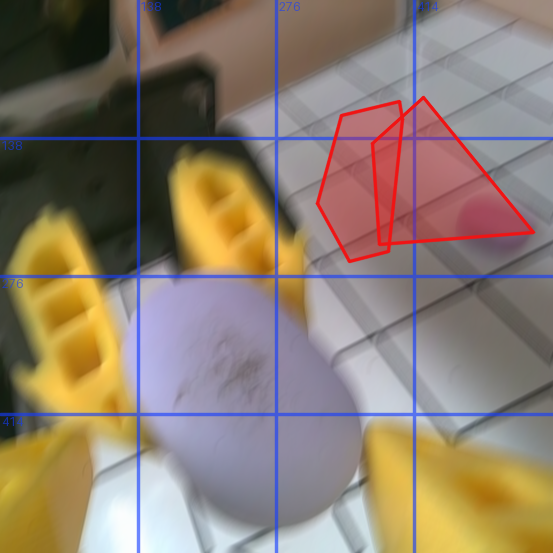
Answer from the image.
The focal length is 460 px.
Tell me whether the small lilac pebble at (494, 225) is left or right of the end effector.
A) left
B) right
B)
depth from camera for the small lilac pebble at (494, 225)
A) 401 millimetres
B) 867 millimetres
A)
